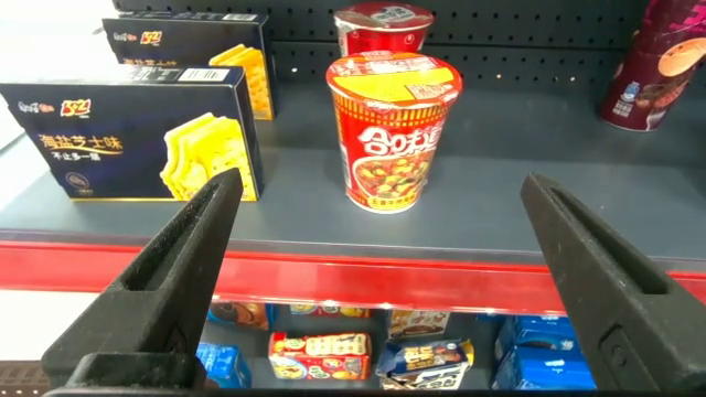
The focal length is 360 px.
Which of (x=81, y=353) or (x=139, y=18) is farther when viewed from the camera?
(x=139, y=18)

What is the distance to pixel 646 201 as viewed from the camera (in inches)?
11.82

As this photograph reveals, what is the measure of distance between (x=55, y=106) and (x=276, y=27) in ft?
0.85

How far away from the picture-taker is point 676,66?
1.089ft

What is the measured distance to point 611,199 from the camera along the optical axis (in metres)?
0.30

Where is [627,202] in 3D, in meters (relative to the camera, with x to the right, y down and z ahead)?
(0.230, -0.001, 0.299)

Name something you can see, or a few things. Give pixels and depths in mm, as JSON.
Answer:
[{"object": "noodle cup", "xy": [393, 131], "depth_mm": 226}]

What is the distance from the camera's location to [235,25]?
0.32m

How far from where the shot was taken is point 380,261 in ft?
0.85

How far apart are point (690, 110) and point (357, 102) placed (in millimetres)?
460

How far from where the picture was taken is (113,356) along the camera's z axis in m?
0.06

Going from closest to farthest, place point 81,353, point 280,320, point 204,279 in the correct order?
point 81,353
point 204,279
point 280,320

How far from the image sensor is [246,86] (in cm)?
25.0

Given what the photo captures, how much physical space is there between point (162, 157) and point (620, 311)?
0.27 m

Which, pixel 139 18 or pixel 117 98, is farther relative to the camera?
pixel 139 18

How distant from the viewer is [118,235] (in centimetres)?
26.0

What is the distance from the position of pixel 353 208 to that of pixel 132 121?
0.17 m

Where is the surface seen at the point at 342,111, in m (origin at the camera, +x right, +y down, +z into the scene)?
(-0.006, -0.060, 0.234)
